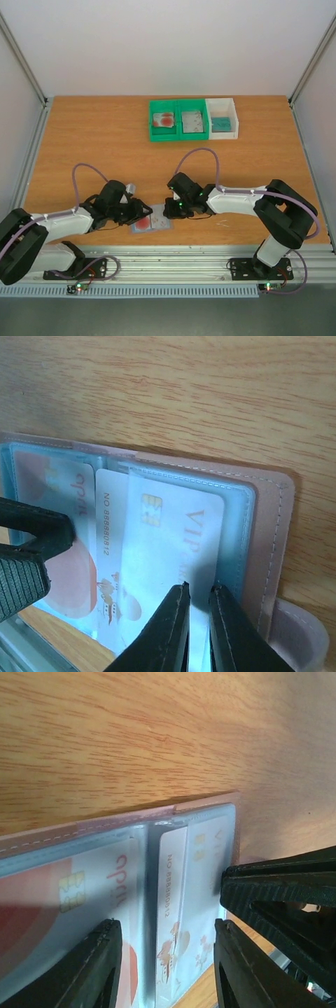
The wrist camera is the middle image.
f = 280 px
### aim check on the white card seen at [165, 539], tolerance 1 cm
No

